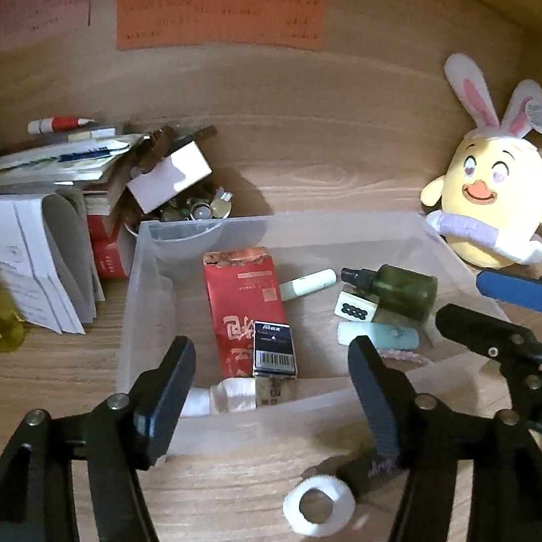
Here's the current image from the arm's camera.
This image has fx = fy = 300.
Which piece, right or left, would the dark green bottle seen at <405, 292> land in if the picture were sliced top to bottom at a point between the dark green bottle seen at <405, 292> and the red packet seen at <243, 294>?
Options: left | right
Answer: right
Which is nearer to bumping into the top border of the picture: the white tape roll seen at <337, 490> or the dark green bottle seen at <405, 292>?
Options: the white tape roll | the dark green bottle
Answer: the dark green bottle
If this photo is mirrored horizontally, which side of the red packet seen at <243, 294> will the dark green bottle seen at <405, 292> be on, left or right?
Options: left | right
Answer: left
